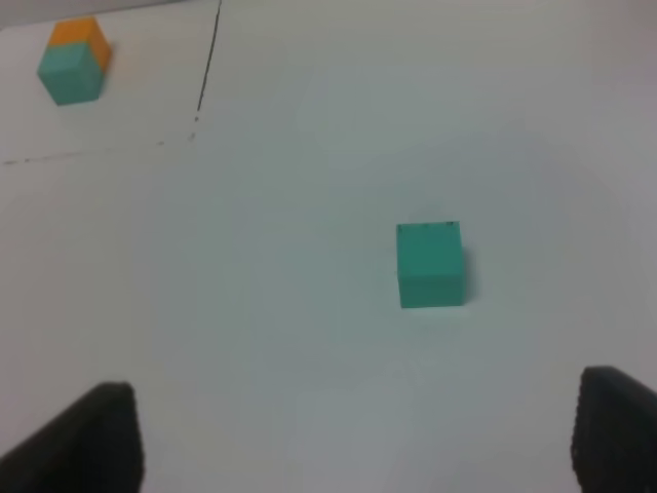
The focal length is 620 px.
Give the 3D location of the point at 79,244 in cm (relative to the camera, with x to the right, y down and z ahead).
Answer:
(-19.1, -0.2, 48.0)

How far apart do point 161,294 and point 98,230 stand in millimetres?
90

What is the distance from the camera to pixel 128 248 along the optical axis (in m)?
0.470

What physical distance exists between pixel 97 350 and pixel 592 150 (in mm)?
381

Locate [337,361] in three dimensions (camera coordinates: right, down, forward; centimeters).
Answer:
(0.4, 7.1, 38.8)

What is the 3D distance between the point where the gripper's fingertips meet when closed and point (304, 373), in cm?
27.1

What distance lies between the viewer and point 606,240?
41.9 cm

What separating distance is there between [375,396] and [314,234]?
13.4 cm

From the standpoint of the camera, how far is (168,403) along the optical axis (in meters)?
0.386

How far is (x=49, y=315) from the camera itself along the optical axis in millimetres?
440

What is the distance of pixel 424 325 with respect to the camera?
0.396 metres

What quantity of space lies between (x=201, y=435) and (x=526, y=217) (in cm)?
25.9

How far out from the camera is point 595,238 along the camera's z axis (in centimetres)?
42.1

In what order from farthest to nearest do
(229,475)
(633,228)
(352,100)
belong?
(352,100) > (633,228) > (229,475)

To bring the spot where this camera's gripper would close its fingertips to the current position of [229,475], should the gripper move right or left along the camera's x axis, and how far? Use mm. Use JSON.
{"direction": "left", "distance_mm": 59}

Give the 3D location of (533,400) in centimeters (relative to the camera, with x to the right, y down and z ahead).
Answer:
(11.5, 8.7, 35.8)

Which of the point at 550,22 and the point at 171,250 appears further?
the point at 550,22

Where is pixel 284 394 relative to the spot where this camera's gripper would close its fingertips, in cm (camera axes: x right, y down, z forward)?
(-3.0, 5.9, 25.9)

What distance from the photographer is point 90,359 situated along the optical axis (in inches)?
16.25

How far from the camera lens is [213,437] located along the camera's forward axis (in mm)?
368

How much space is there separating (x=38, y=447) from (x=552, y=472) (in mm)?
301

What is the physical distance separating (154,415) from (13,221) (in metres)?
0.227

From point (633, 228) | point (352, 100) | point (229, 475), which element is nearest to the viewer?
point (229, 475)

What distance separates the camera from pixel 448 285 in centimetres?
38.5

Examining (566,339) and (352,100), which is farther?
(352,100)

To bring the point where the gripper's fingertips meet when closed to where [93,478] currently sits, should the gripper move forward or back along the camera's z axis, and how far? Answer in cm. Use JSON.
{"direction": "back", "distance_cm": 2.1}
